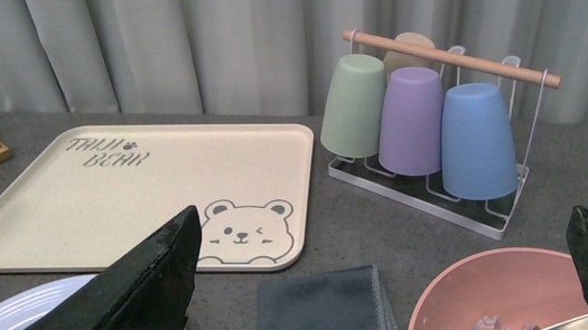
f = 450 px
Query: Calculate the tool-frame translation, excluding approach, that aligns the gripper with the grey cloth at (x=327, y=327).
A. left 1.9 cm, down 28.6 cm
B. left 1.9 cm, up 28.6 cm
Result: A
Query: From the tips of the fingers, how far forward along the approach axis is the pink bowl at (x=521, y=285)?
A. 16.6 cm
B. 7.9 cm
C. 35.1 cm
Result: A
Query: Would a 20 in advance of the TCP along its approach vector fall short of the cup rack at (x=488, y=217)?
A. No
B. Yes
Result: A
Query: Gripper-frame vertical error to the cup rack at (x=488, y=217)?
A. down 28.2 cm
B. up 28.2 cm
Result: A
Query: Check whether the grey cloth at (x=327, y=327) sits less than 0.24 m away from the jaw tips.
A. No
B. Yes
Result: A
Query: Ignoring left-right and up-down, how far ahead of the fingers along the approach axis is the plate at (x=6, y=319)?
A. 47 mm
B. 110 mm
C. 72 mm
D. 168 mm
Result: D
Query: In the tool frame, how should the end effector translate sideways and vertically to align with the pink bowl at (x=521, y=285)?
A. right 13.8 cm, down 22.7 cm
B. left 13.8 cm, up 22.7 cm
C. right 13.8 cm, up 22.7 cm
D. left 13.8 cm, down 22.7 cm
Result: A
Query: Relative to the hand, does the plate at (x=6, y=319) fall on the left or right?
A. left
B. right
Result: A
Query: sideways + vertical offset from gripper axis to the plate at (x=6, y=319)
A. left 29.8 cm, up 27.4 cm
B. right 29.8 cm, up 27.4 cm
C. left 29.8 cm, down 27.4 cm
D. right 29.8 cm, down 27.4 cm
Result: C
